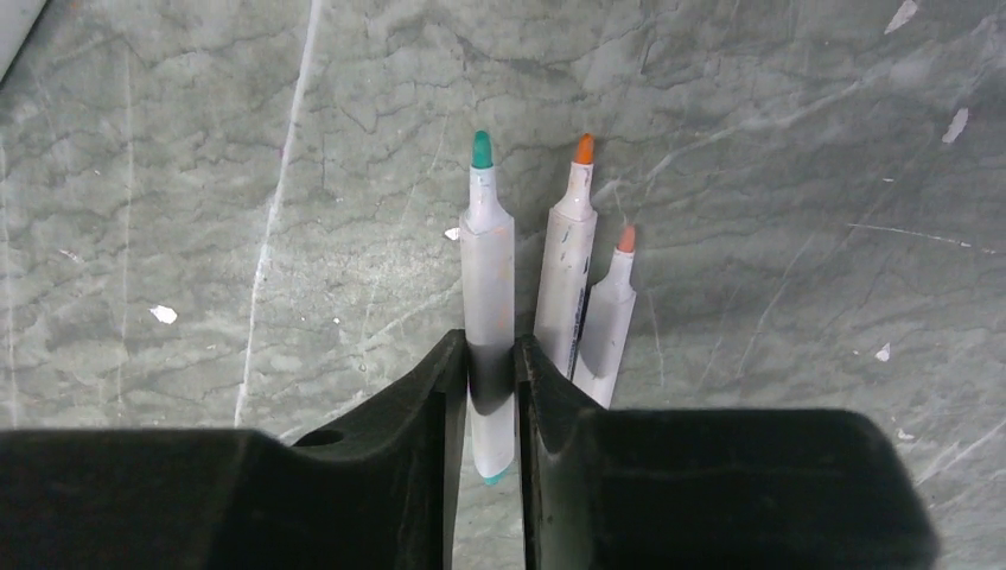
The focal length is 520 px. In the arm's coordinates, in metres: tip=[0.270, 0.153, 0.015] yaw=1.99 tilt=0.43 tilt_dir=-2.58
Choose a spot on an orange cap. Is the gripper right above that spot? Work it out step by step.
Orange cap: pixel (585, 149)
Going straight down, the gripper lands at: (492, 347)
Error right in the picture ≈ 0.024 m
Error up in the picture ≈ 0.055 m
Picture right, in the arm's axes = (cos(yaw), sin(yaw)) = (cos(1.99), sin(1.99)) = (-0.407, 0.913)
Picture up, in the arm's axes = (-sin(yaw), cos(yaw)) = (-0.913, -0.407)
Move = error right × picture right + error up × picture up = 0.024 × (-0.407, 0.913) + 0.055 × (-0.913, -0.407) = (-0.060, 0.000) m
New position = tip + move = (0.270, 0.153) + (-0.060, 0.000) = (0.210, 0.153) m
Length of the move = √((-0.060)² + 0.000²) = 0.060 m
Lined up (within 0.02 m)? 0.060 ≥ 0.02, so no
